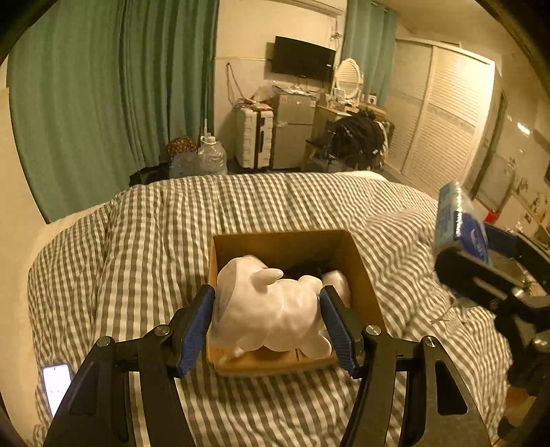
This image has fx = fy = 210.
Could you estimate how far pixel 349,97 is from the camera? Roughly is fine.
Approximately 200 cm.
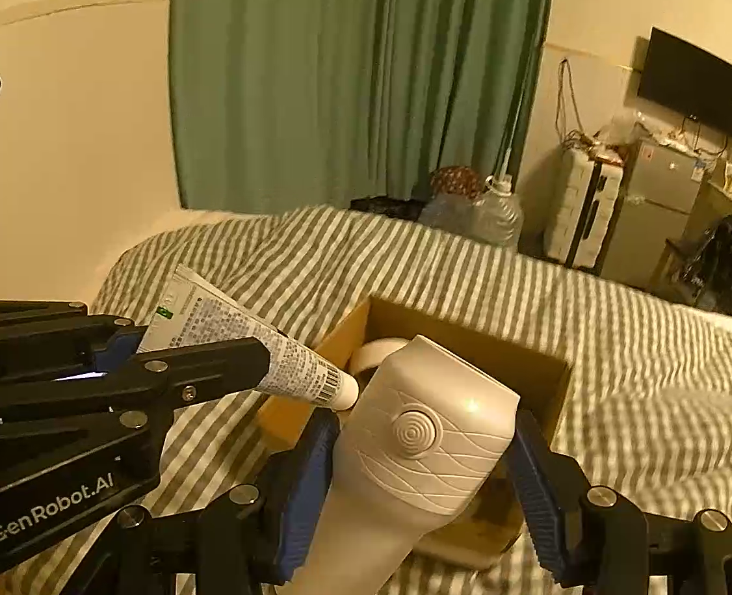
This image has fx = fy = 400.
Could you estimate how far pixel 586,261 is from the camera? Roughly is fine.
Approximately 186 cm.
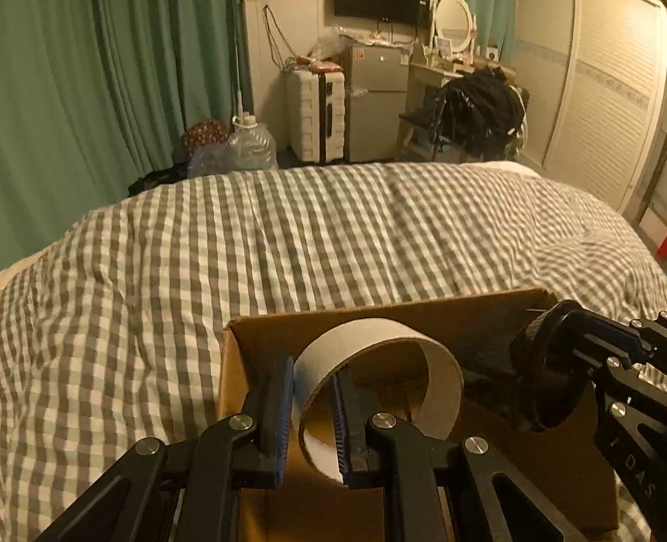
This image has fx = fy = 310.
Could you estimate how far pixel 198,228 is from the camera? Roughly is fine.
Approximately 29 cm.
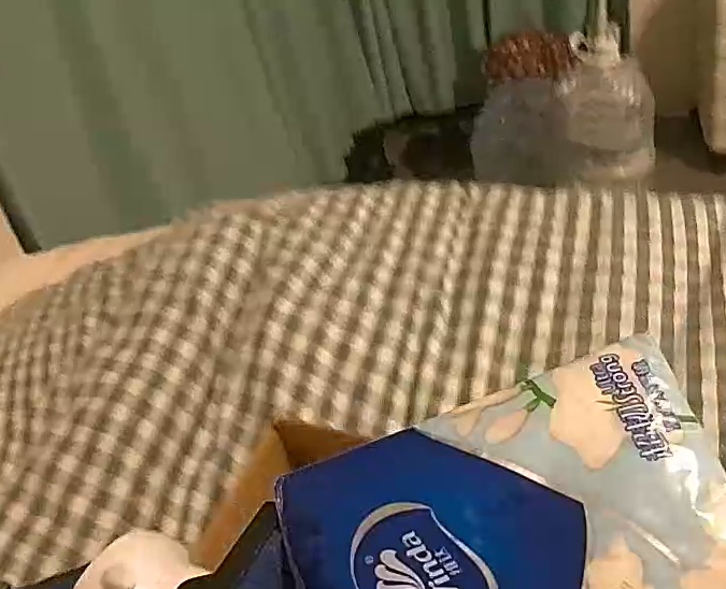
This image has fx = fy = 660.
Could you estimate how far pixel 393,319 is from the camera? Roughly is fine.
Approximately 44 cm.
